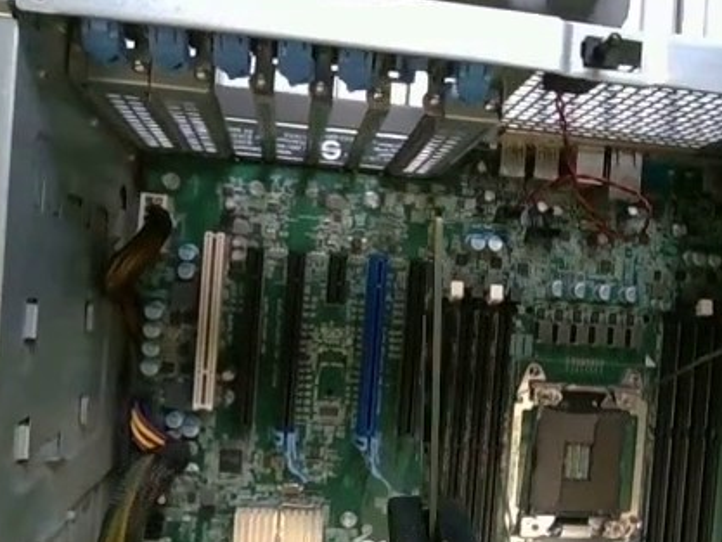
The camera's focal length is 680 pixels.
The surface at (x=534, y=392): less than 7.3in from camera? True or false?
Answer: false
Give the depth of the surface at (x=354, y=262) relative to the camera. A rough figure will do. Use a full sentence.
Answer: The range from the camera to the surface at (x=354, y=262) is 14in.
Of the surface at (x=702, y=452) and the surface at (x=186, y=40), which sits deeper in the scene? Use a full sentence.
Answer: Of the pair the surface at (x=702, y=452) and the surface at (x=186, y=40), the one farther out is the surface at (x=702, y=452).
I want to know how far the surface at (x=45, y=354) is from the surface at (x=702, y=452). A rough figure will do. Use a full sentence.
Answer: The actual distance between the surface at (x=45, y=354) and the surface at (x=702, y=452) is close to 13in.
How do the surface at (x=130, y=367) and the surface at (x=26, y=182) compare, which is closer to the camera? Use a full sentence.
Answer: Between the surface at (x=130, y=367) and the surface at (x=26, y=182), the lens is nearest to the surface at (x=26, y=182).
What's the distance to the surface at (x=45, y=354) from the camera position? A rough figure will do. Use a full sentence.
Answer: Along the camera's viewing axis, the surface at (x=45, y=354) is 9in out.
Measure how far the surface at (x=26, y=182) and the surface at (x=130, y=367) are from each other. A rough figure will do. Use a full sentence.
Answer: The estimated distance from the surface at (x=130, y=367) to the surface at (x=26, y=182) is 6in.
